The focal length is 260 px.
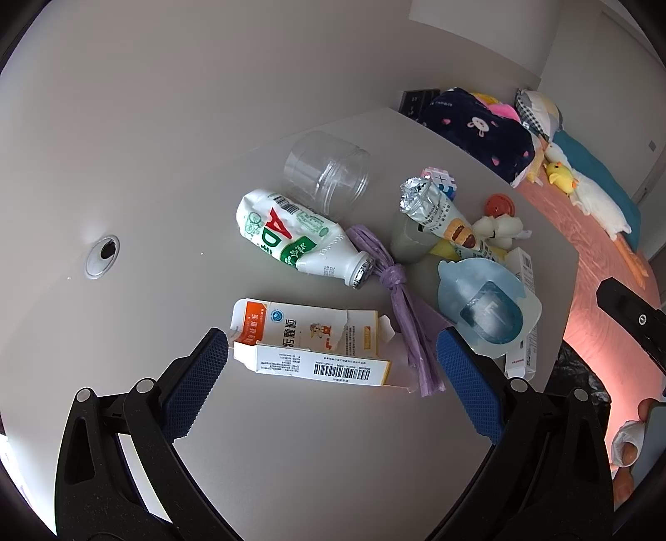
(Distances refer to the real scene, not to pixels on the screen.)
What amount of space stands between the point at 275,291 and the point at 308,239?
2.23 inches

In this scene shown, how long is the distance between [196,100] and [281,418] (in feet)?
1.153

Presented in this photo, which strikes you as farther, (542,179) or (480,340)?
(542,179)

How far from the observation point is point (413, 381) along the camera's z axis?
0.195 metres

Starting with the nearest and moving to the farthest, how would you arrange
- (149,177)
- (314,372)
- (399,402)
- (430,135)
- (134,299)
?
(314,372), (399,402), (134,299), (149,177), (430,135)

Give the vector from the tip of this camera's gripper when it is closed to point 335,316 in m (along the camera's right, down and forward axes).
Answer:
(0.001, 0.008, 0.076)

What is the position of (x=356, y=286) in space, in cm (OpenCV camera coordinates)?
(1.9, 2.0, 21.7)

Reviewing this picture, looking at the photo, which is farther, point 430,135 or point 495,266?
point 430,135

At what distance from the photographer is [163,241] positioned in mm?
248

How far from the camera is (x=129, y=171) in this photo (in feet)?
0.751

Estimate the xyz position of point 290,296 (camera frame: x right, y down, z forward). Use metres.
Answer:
(-0.041, 0.030, 0.230)

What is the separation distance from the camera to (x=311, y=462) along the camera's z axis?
15.3cm

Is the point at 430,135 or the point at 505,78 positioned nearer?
the point at 430,135

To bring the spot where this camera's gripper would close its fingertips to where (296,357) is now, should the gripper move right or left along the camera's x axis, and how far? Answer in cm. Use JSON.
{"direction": "left", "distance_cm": 2.5}

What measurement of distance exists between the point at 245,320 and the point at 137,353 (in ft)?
0.394

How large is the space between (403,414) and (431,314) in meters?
0.096

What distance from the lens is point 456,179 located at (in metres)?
0.357

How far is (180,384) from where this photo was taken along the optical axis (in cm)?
6.5

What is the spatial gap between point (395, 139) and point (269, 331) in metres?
0.375

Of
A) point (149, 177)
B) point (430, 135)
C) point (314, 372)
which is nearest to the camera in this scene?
point (314, 372)

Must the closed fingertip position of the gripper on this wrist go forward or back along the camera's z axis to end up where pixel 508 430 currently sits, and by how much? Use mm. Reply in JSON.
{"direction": "back", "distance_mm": 86}

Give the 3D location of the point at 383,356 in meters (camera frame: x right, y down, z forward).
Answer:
(0.042, 0.079, 0.205)

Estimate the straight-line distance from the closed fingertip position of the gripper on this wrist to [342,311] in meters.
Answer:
0.076

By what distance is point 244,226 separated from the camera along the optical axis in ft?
0.770

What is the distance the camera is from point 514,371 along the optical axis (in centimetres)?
18.5

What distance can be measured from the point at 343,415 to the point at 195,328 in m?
0.149

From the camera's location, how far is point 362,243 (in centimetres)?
24.5
